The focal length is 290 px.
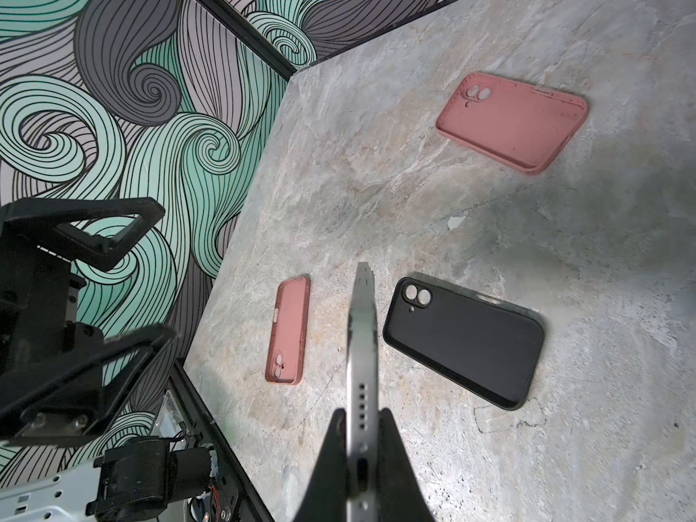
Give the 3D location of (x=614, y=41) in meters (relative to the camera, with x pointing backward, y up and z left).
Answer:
(-0.256, 0.189, -0.244)

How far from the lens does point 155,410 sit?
2.397 ft

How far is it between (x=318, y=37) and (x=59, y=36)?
0.456 m

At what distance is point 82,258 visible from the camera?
22.5 cm

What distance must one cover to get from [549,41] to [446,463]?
40.9 centimetres

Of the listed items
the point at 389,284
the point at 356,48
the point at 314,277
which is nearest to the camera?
the point at 389,284

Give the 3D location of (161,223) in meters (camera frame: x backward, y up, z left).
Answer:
(-0.671, 0.078, 0.413)

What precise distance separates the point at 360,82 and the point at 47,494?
2.251ft

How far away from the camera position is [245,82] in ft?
2.385

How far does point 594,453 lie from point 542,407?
0.122 ft

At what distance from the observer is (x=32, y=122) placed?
1.715ft

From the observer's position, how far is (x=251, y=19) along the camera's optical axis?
26.68 inches

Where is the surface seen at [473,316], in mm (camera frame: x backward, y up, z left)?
(-277, -49, -121)

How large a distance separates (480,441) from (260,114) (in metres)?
0.792

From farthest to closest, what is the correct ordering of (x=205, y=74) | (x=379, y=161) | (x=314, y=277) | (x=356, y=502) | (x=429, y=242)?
(x=205, y=74), (x=314, y=277), (x=379, y=161), (x=429, y=242), (x=356, y=502)

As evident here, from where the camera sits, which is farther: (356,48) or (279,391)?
(356,48)

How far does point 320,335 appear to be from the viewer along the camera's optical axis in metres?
0.415

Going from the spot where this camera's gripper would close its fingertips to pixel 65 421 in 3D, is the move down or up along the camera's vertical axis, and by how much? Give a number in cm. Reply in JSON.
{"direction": "down", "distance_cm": 3.1}

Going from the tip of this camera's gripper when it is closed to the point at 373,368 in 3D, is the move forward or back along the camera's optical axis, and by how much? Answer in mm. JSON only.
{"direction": "back", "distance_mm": 24}

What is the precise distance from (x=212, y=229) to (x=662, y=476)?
2.601ft

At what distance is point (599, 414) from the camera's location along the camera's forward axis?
0.200 meters

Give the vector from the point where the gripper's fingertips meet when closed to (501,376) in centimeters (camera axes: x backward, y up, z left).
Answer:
(-15.3, -4.3, -12.9)

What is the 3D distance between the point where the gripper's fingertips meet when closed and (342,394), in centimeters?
28.6

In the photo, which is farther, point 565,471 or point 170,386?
point 170,386

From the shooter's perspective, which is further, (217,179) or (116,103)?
(217,179)

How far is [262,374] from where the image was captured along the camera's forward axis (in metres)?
0.483

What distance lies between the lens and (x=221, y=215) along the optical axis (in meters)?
0.744
